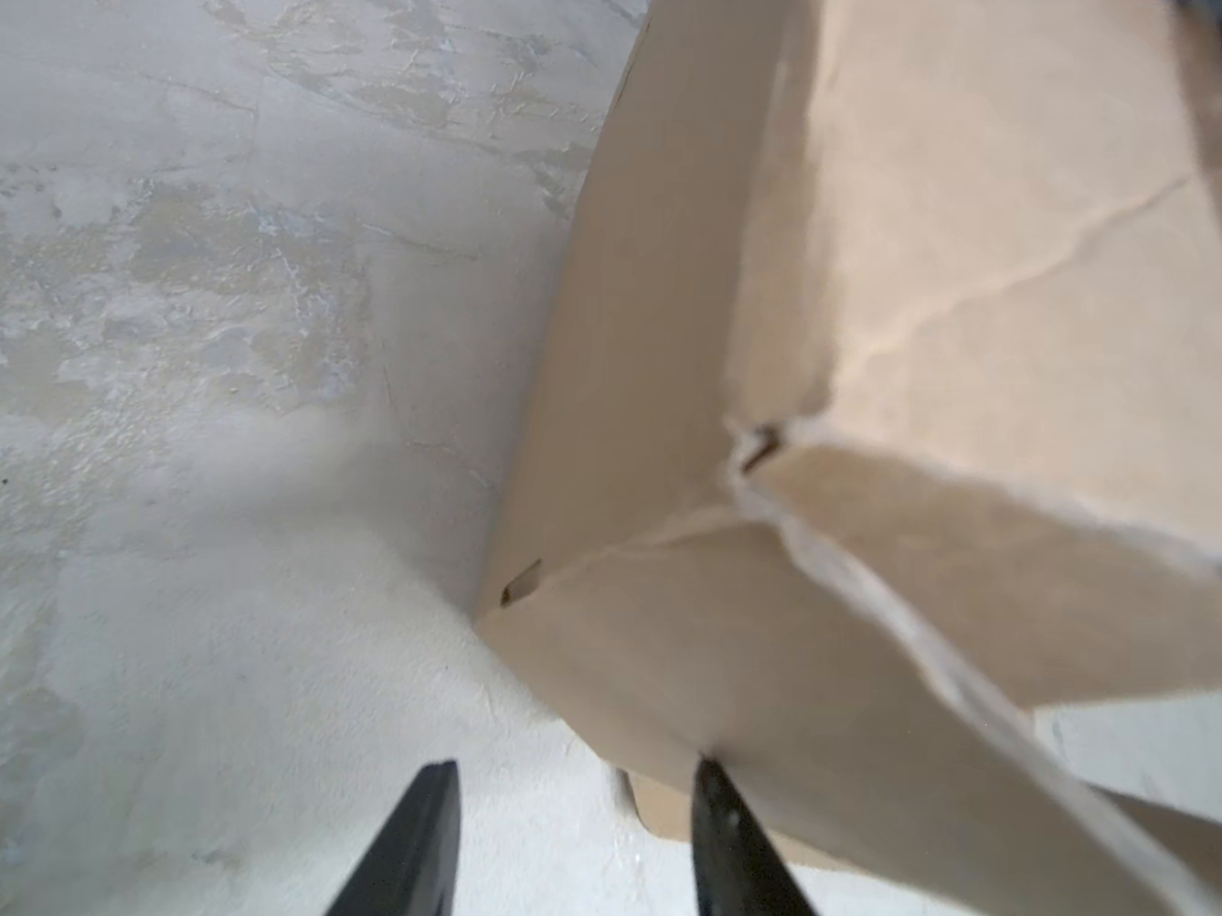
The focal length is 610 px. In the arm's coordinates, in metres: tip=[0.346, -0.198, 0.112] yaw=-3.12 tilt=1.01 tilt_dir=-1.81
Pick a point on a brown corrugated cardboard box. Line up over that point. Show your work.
Brown corrugated cardboard box: at (944, 458)
Spot straight below the gripper: (434, 802)
Error right in the image ~ -0.004 m
Error up in the image ~ 0.019 m
Image right, in the arm's axes = (cos(yaw), sin(yaw)) = (cos(-3.12), sin(-3.12)) = (-1.000, -0.022)
Image up, in the arm's axes = (-sin(yaw), cos(yaw)) = (0.022, -1.000)
Move = error right * image right + error up * image up = -0.004 * (-1.000, -0.022) + 0.019 * (0.022, -1.000) = (0.004, -0.019) m
New position = tip + move = (0.346, -0.198) + (0.004, -0.019) = (0.350, -0.217) m
Length of the move = sqrt(0.004**2 + (-0.019)**2) = 0.019 m
Lined up already (within 0.02 m)? 0.019 < 0.02, so yes
